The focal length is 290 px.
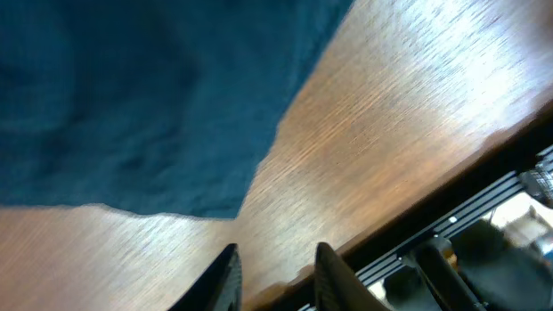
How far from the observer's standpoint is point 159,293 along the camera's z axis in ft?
0.813

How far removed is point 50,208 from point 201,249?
3.99 inches

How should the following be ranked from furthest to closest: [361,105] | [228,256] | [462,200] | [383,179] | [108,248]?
[462,200] → [383,179] → [108,248] → [361,105] → [228,256]

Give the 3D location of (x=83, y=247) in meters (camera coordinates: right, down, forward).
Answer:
(-0.122, 0.058, 0.183)

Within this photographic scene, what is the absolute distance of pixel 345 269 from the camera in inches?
2.89

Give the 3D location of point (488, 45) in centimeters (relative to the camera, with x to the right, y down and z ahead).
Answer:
(12.4, -6.4, 16.5)

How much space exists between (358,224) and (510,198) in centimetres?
14.5

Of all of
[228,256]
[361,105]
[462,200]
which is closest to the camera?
[228,256]

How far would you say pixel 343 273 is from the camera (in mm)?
71

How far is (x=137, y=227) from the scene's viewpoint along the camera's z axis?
0.185m

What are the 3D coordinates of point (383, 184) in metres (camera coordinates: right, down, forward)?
(0.087, 0.024, 0.233)

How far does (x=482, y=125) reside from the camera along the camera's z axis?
217 mm

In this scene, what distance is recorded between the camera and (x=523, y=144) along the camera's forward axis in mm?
244

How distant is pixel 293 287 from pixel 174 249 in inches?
6.26

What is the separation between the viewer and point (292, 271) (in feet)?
0.954

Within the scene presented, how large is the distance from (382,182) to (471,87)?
0.294 ft

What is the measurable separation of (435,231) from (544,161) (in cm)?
10.7

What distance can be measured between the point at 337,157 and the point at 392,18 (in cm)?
8.9

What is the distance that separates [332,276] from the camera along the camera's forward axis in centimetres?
7.0

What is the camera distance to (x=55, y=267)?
188 millimetres

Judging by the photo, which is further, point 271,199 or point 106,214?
point 271,199

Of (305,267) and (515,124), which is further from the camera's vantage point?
(305,267)

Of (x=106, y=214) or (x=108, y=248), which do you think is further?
(x=108, y=248)
